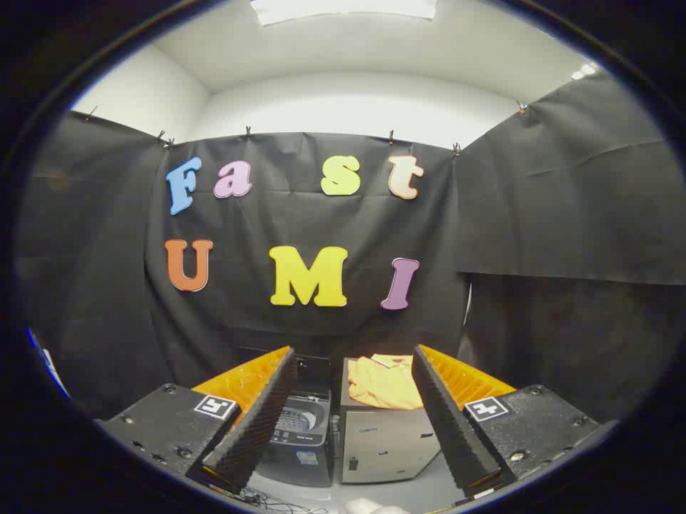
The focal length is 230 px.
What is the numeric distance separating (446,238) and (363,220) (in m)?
0.426

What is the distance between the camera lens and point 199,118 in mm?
953

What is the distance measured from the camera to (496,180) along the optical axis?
727 mm

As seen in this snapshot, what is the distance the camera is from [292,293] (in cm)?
104.9

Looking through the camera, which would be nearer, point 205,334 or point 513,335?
point 513,335

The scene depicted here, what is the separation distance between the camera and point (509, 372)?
0.604m

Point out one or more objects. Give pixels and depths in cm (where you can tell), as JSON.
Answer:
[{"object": "small dark washing machine", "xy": [300, 438]}, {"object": "folded yellow-orange garment", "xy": [386, 382], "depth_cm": 58.2}, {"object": "grey cabinet", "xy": [386, 442]}]

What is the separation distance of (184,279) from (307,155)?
3.218 ft

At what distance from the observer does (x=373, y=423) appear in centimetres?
43.6

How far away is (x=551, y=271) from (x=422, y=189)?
784 mm

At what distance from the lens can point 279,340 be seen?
1068 millimetres

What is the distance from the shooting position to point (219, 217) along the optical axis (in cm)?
101.0

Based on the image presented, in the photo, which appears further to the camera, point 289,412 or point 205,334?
point 205,334

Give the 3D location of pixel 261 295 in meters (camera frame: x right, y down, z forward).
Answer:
(-0.392, 0.208, 1.047)

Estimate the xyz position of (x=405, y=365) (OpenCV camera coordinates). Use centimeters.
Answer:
(20.7, 42.5, 68.4)

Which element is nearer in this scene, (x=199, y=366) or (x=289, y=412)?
(x=289, y=412)

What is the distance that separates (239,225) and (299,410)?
0.953 meters

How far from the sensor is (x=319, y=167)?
104.0 centimetres
